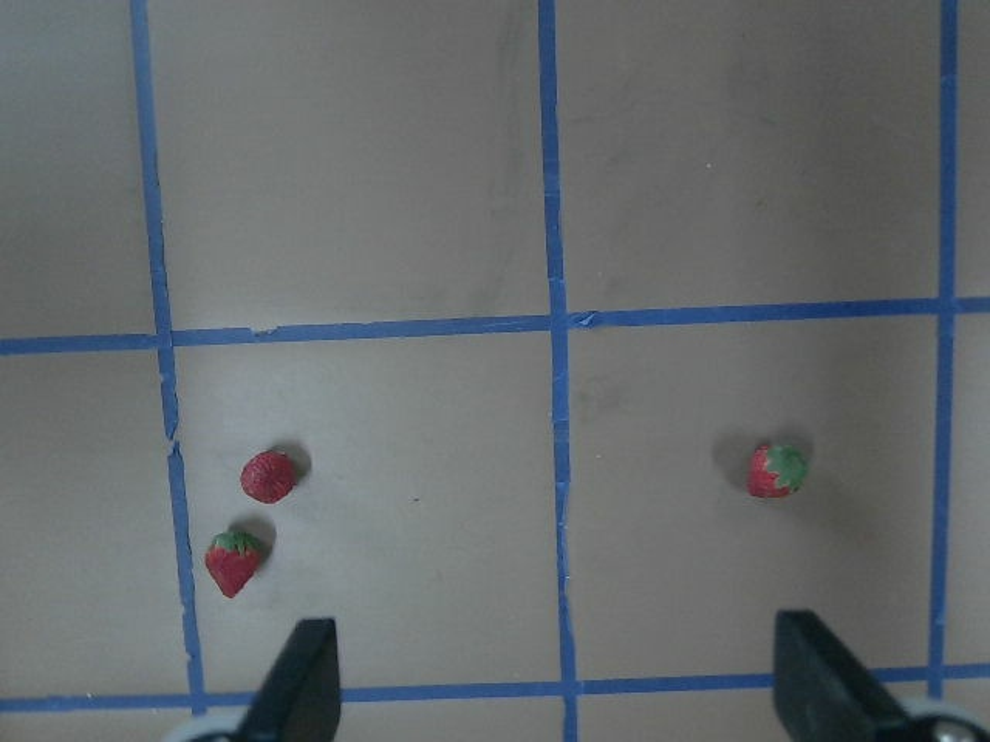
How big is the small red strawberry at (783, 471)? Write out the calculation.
Physical span: about 3.2 cm
Edges: (751, 471), (806, 471)
Span in the image = 806 - 751 = 55 px
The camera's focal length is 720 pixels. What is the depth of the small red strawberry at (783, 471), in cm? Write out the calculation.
Depth = focal length * physical span / span in the image = 720 * 3.2 / 55 = 41.9 cm
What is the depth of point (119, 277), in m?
0.443
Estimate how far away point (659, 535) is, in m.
0.458
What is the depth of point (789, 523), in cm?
45.6
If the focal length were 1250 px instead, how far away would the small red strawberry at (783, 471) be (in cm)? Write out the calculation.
Depth = focal length * physical span / span in the image = 1250 * 3.2 / 55 = 72.7 cm
